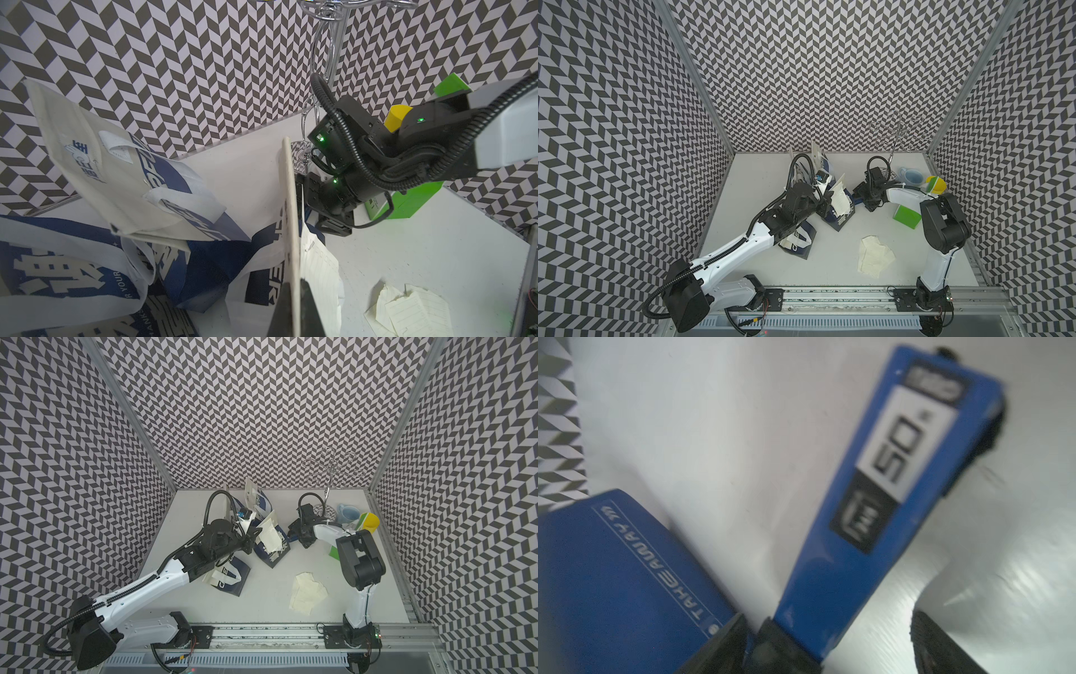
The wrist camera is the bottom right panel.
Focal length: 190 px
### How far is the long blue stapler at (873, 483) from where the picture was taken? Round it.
6 cm.

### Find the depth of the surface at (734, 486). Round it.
13 cm.

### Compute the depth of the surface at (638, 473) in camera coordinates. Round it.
19 cm.

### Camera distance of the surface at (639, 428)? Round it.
16 cm.

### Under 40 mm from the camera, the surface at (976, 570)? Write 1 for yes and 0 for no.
0

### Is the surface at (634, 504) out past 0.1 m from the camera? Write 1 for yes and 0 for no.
1

